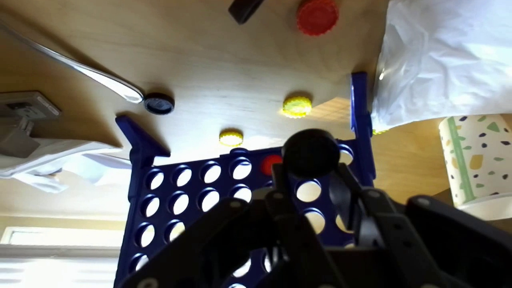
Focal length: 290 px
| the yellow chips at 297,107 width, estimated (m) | 0.032 |
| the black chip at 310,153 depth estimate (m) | 0.170 |
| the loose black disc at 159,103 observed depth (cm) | 31.1 |
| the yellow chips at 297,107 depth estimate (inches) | 12.6 |
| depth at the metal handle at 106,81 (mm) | 282 |
